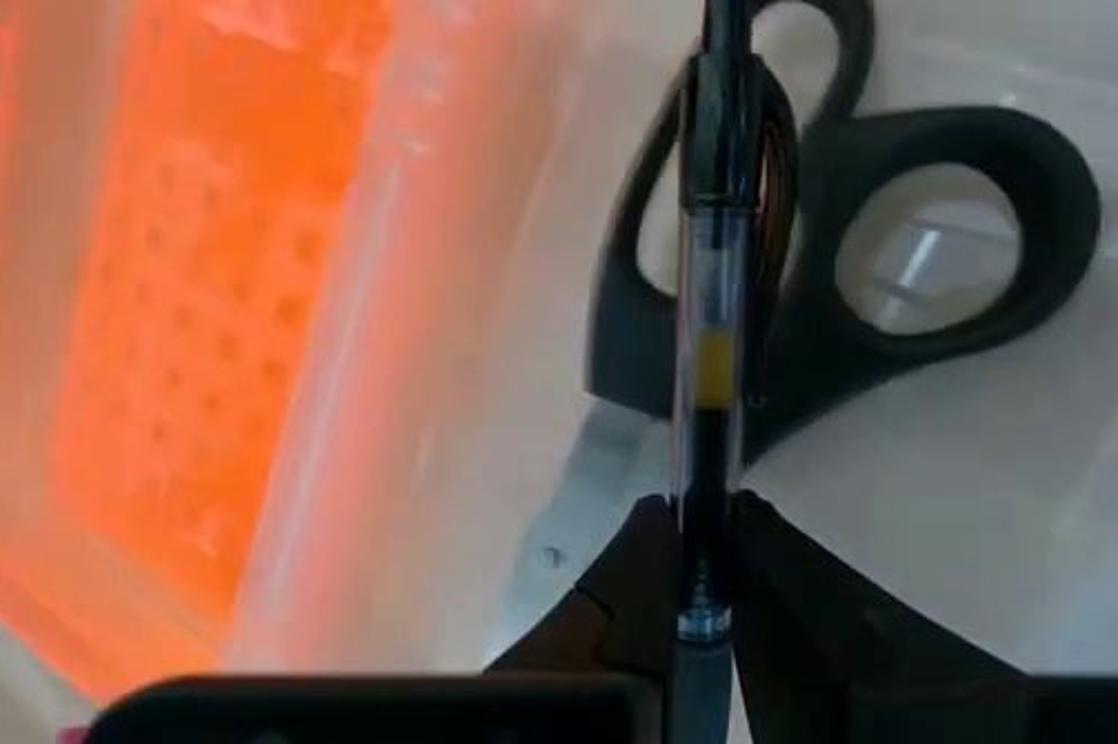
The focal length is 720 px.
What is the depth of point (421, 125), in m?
0.156
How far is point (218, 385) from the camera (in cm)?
19.5
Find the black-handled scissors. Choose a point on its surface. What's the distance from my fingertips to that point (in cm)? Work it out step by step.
Where the fingertips would meet: at (698, 526), depth ≈ 10.9 cm
Black-handled scissors: at (830, 356), depth ≈ 11.3 cm
Forward = object depth − fingertip depth = 11.3 − 10.9 = 0.4 cm
Right of the fingertips ≈ 2.1 cm
Down from the fingertips ≈ -2.6 cm
Distance = √(forward² + right² + down²) = √(0.4² + 2.1² + (-2.6)²) = 3.4 cm
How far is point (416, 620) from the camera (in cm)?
17.1
